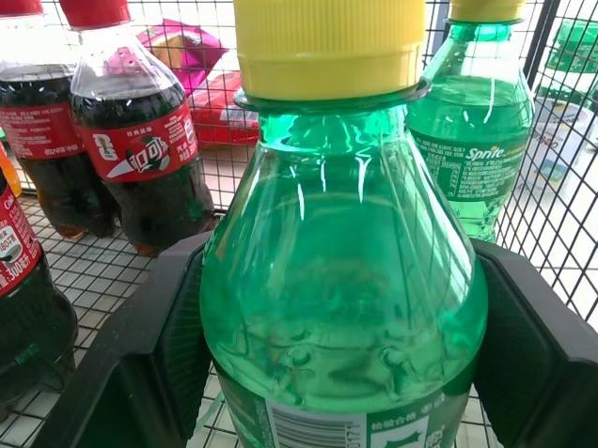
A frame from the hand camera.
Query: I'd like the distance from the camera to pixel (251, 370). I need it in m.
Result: Approx. 0.064 m
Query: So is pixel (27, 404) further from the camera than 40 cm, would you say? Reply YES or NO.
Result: NO
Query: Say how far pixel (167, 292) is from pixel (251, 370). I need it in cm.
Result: Approx. 2.0 cm
